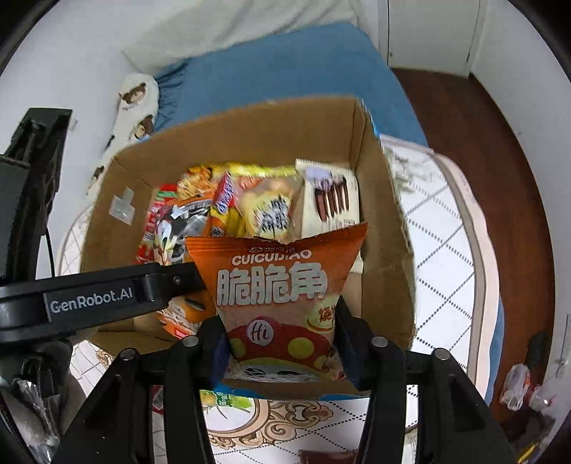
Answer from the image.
farthest of the spot at pixel (205, 66) and the spot at pixel (276, 61)	spot at pixel (205, 66)
greater camera distance (the spot at pixel (335, 205), the spot at pixel (274, 74))	spot at pixel (274, 74)
the spot at pixel (253, 349) camera distance (centimeters)	8.6
